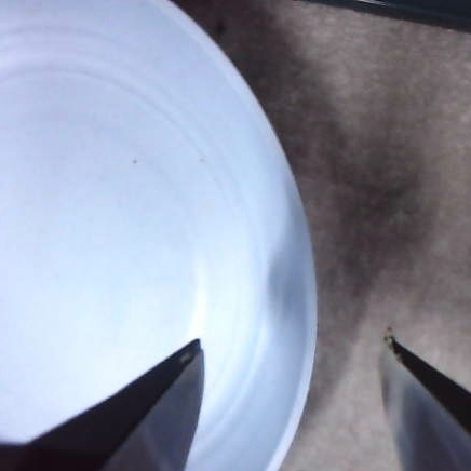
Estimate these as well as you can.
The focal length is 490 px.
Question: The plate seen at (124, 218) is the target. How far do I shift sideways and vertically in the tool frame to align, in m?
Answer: left by 0.058 m, up by 0.025 m

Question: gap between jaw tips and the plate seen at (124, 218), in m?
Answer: 0.084 m

